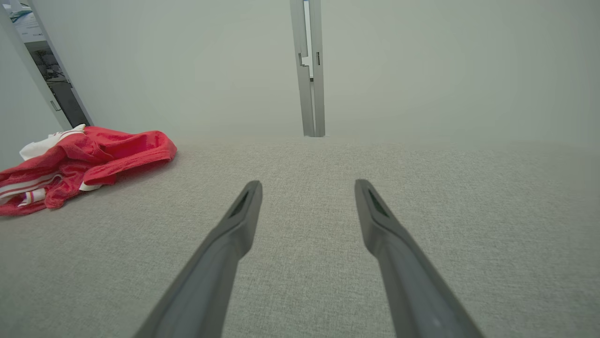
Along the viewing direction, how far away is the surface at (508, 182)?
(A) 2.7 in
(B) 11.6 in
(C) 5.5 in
B
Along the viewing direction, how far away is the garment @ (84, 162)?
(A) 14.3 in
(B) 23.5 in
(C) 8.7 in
A
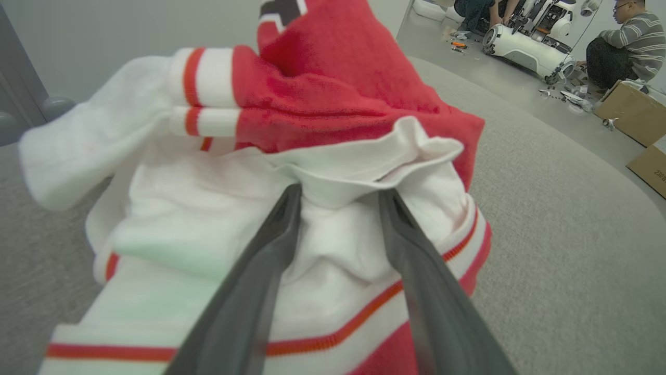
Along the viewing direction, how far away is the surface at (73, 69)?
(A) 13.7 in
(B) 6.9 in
A
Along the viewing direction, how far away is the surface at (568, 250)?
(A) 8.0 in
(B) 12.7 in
A
